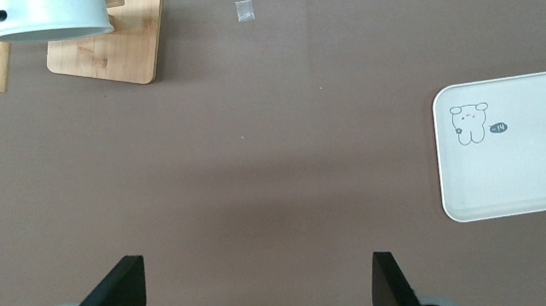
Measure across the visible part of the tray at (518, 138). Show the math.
Actual span ≈ 21.5 cm
Edges: (513, 77), (533, 211)
Span in the image = √((533 − 513)² + (211 − 77)²) = 135 px
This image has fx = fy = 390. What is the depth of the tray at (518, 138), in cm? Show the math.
Depth = focal length × actual span ÷ span in the image = 390 × 21.5 ÷ 135 = 62.1 cm
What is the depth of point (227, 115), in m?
0.593
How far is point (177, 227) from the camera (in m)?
0.608
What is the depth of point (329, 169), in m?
0.601
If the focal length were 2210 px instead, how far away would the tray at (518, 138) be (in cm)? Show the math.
Depth = focal length × actual span ÷ span in the image = 2210 × 21.5 ÷ 135 = 352.0 cm
